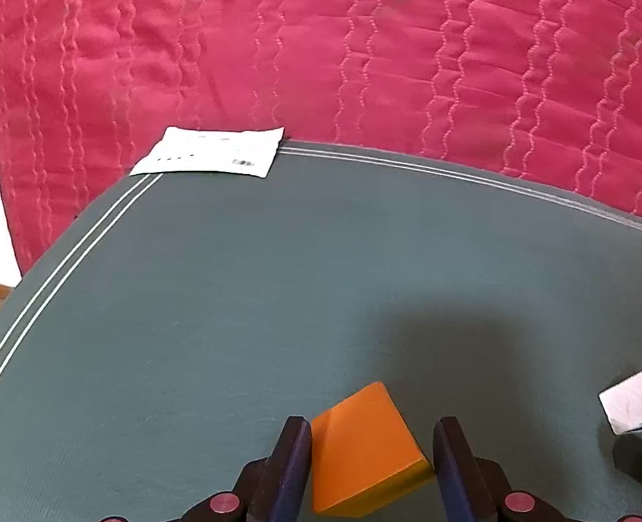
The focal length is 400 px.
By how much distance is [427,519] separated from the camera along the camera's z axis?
13.3 centimetres

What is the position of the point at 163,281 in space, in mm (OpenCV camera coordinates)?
(-104, 10, 247)

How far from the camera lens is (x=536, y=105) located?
1.260 feet

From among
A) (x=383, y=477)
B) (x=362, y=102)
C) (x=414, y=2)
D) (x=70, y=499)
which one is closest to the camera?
(x=383, y=477)

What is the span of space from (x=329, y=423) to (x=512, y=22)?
43.4 centimetres

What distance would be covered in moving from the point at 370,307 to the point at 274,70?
0.320 meters

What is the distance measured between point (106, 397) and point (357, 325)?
145 mm

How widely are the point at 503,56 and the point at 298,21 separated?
0.224 meters

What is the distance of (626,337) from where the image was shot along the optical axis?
0.743 ft

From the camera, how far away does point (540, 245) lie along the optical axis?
312 millimetres

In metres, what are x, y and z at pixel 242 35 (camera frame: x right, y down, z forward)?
(-0.097, -0.262, 0.402)

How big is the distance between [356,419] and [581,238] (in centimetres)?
33.8

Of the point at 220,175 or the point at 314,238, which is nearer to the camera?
the point at 314,238

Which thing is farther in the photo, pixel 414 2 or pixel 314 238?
pixel 414 2

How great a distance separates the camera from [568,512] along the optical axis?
0.424ft

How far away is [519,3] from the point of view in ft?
1.069

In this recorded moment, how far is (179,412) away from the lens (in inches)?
6.77

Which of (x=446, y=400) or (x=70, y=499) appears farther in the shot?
(x=446, y=400)

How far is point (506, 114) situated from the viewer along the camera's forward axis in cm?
39.8

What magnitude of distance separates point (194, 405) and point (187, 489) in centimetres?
4.4

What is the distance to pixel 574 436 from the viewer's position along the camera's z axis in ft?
0.535

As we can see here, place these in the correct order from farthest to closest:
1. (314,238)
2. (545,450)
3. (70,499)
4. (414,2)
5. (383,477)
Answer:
(414,2) → (314,238) → (545,450) → (70,499) → (383,477)

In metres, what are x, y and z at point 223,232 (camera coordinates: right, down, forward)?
(-0.073, -0.022, 0.294)
